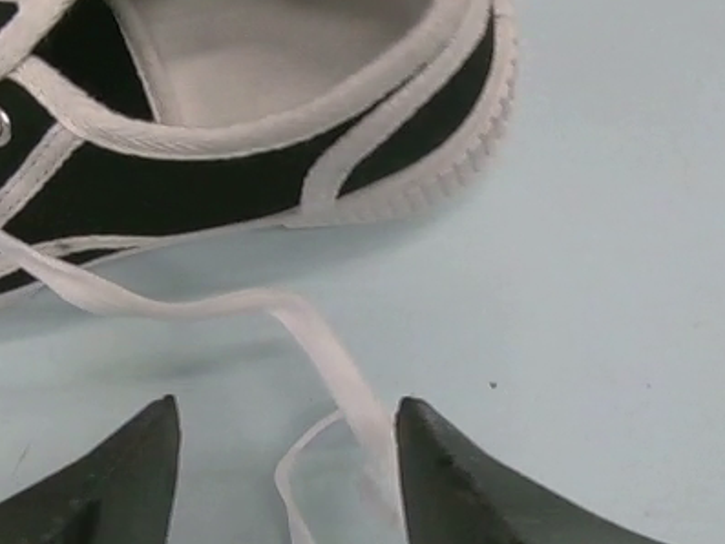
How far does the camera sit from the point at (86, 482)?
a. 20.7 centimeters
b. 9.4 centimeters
b. 9.4 centimeters
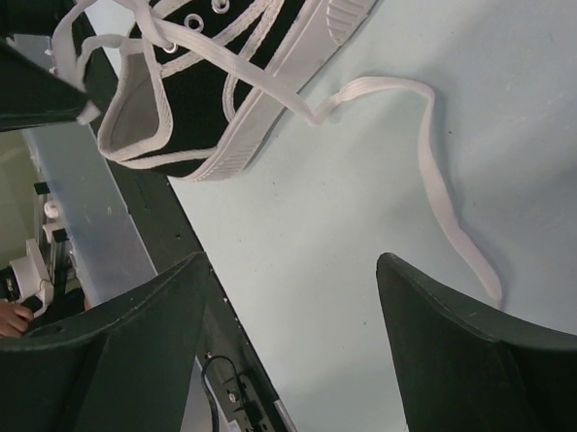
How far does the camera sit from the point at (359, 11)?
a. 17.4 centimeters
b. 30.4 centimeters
a. 17.4 centimeters
